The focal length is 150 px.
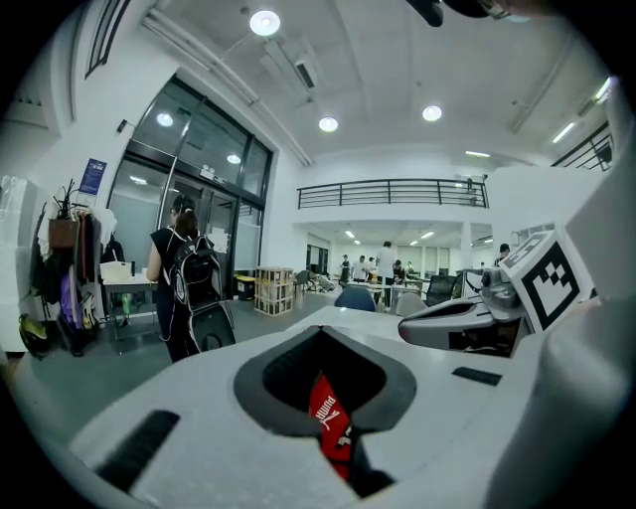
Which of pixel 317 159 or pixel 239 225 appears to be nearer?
pixel 239 225

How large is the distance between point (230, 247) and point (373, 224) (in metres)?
3.873

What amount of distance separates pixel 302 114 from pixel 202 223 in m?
3.627

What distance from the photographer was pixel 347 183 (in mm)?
4275

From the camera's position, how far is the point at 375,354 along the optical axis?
6.3cm

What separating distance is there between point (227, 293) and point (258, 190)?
2.801 m

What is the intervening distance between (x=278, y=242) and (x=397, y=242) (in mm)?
4088

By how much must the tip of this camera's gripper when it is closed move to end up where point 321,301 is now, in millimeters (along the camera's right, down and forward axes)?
(106, 1189, 3675)

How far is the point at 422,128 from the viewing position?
9.362ft

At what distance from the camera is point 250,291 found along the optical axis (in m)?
3.216

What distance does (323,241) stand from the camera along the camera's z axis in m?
6.065

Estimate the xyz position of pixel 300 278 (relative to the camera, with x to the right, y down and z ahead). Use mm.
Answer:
(-434, 661, 3911)

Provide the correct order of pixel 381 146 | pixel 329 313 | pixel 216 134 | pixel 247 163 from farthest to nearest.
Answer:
pixel 381 146 > pixel 247 163 > pixel 216 134 > pixel 329 313

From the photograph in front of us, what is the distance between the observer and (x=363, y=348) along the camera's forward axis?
0.071 metres

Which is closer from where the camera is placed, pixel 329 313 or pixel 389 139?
pixel 329 313

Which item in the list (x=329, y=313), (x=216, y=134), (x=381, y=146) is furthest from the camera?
(x=381, y=146)

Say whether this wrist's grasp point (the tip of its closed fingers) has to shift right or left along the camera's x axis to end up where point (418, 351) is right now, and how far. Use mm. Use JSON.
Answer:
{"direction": "right", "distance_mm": 41}

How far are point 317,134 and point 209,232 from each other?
155.88 inches

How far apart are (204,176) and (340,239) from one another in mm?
4766

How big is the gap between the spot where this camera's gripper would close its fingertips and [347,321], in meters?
0.870

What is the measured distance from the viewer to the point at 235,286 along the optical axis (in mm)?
3219

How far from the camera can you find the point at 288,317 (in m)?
2.557

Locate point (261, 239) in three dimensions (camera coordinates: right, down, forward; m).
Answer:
(-1.468, -0.393, 3.853)

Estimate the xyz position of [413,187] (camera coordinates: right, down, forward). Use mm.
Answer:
(2690, -1851, 3563)

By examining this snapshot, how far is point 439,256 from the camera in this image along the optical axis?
4475mm

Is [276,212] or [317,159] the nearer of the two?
[276,212]

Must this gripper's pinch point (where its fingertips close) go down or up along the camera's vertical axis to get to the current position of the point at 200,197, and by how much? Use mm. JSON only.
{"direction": "up", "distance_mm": 1138}
